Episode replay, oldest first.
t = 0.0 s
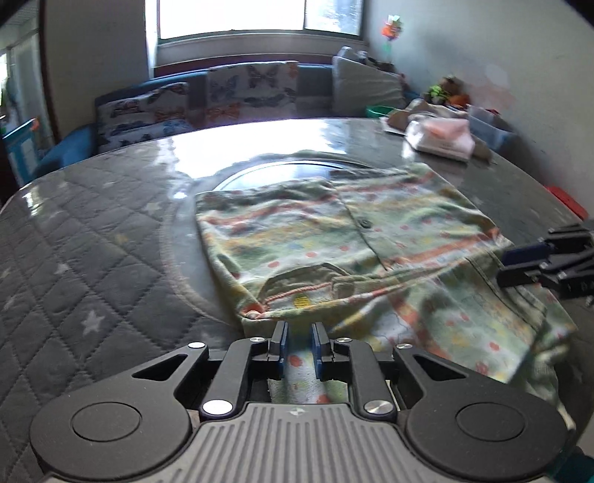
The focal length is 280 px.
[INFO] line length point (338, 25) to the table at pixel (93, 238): 3108mm.
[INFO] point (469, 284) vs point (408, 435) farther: Point (469, 284).
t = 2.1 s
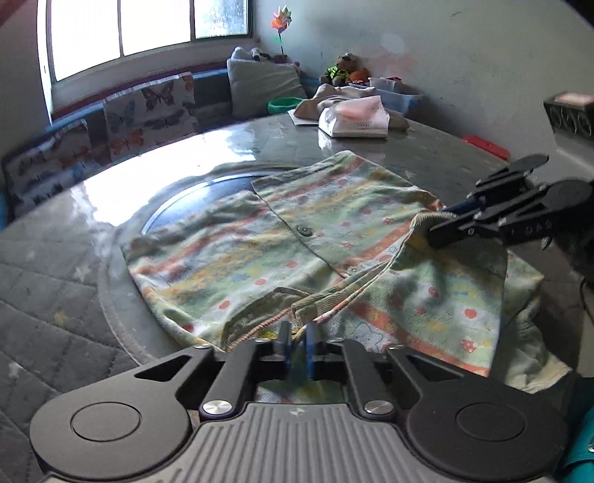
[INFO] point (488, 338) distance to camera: 153mm.
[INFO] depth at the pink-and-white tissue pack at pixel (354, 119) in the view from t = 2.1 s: 461mm.
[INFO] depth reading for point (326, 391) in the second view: 142mm.
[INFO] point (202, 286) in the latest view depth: 215mm.
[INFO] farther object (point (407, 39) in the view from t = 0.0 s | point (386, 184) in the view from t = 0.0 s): Point (407, 39) in the view from t = 0.0 s.
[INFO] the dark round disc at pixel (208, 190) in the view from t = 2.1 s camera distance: 335mm.
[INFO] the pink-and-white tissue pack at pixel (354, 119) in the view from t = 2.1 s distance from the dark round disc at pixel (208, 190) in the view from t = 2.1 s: 309mm.
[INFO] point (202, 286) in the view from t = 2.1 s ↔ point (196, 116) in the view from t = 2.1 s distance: 1785mm.
